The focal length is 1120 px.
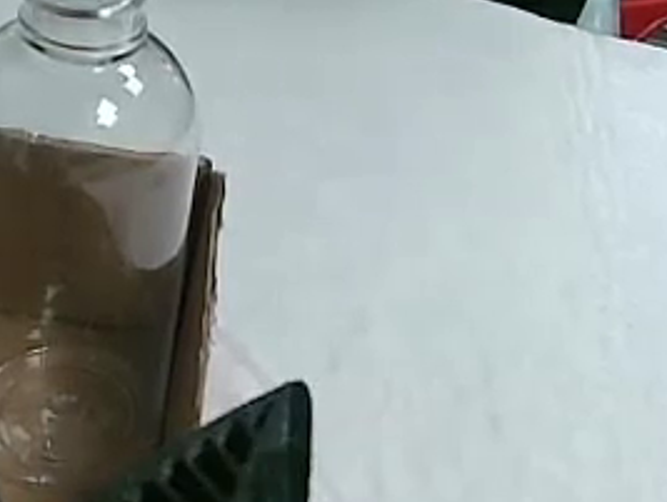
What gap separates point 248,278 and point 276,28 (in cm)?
12.4

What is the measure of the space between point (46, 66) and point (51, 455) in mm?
87

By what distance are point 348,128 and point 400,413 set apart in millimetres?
114

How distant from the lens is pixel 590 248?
12.92 inches

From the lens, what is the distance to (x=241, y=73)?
36.2cm

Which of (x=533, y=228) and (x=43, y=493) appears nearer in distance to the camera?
(x=43, y=493)

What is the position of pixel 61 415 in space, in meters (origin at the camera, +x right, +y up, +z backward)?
(-0.053, -0.032, -0.221)

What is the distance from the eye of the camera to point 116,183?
18.4 centimetres

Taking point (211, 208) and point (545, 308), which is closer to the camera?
point (211, 208)

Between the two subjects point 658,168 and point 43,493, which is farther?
point 658,168

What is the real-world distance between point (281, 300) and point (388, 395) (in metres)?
0.039

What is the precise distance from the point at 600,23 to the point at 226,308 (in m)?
0.472

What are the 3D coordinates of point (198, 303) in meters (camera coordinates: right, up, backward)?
(-0.025, -0.010, -0.211)

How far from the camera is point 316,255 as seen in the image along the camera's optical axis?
0.304 meters

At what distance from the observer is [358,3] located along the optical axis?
407 millimetres

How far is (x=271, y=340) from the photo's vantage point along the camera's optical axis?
0.910ft

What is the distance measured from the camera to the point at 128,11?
0.174 meters

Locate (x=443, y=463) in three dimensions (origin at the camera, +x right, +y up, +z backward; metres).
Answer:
(0.025, -0.049, -0.258)

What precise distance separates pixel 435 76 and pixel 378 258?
9.9cm

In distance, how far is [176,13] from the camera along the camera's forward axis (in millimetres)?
380

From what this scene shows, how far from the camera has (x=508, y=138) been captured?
1.189 ft
